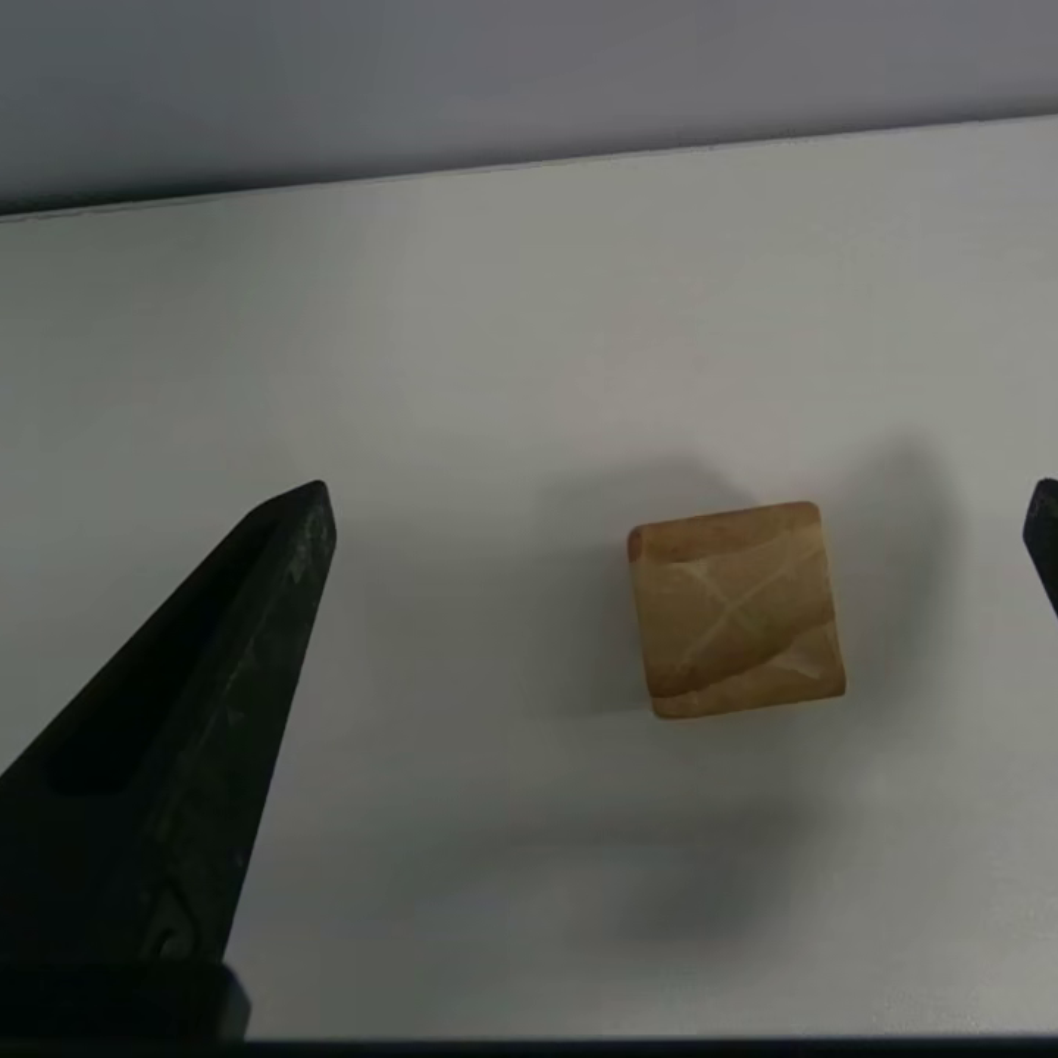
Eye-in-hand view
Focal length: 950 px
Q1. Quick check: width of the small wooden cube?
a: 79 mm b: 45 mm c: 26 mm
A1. c: 26 mm

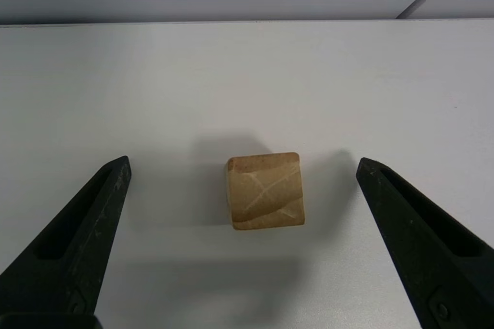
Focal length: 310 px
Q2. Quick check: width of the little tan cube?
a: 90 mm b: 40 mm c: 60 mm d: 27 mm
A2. d: 27 mm

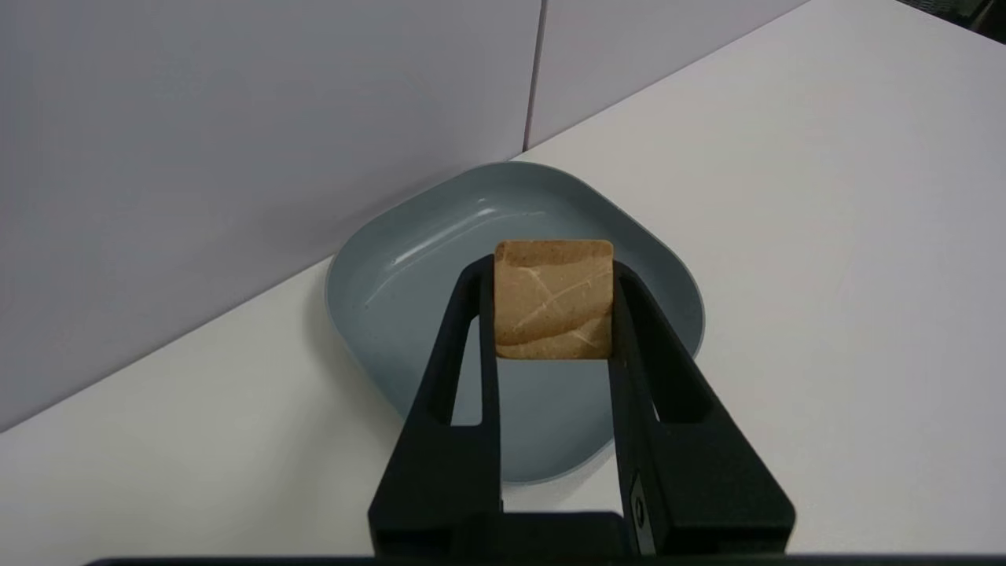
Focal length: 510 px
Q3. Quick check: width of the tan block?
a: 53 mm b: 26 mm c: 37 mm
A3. b: 26 mm

